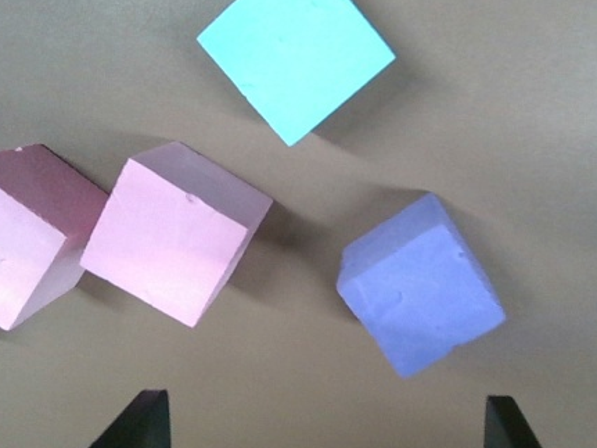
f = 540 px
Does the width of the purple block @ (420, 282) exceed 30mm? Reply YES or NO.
YES
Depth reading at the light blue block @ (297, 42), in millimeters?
about 221mm
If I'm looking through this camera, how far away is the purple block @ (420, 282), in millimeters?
about 253mm
